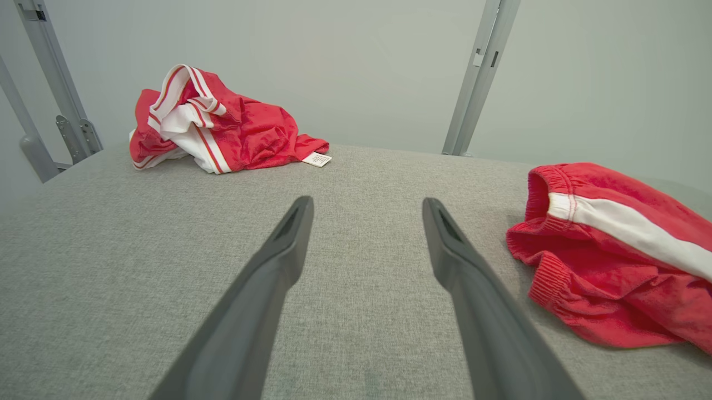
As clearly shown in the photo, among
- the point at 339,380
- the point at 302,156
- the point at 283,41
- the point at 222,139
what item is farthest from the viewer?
the point at 283,41

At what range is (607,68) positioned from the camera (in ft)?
2.065

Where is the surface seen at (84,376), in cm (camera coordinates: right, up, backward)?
(-15.6, -10.7, -14.1)

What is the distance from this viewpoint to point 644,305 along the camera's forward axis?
0.183 m

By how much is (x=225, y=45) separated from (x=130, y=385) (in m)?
0.664

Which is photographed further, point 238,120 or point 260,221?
point 238,120

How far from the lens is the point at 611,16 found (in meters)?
0.571

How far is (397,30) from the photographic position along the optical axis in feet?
1.940

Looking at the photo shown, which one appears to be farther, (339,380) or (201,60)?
(201,60)

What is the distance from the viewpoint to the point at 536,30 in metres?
0.594

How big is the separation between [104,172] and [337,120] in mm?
493

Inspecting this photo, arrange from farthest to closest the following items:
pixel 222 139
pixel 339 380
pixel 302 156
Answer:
pixel 302 156 → pixel 222 139 → pixel 339 380

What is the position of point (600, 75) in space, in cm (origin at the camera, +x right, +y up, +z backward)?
(58.4, 27.7, -63.9)

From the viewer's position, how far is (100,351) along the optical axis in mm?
152

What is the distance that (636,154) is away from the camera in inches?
29.38

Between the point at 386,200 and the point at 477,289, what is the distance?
23.1 cm

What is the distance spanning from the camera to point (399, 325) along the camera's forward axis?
18.5 cm

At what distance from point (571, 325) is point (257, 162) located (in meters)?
0.341

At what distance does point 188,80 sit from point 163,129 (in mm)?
68

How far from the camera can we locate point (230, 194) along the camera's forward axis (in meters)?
0.283

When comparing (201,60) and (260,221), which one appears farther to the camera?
(201,60)

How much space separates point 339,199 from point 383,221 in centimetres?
5.6

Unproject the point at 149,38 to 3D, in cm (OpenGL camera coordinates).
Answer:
(-48.0, 34.6, -59.6)
